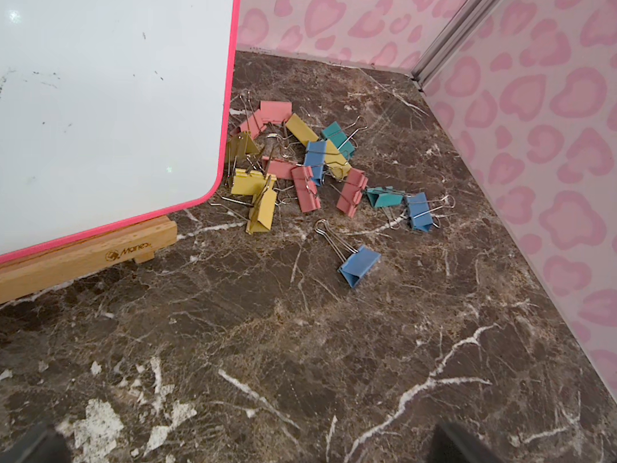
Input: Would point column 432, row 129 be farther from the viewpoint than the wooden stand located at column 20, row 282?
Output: Yes.
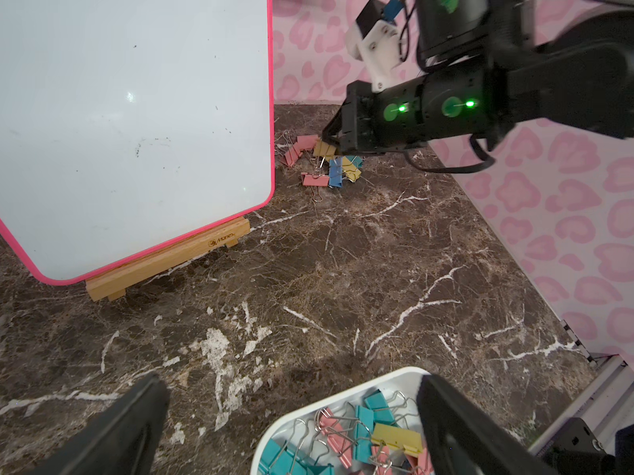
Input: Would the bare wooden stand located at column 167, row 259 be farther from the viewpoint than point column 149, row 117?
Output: Yes.
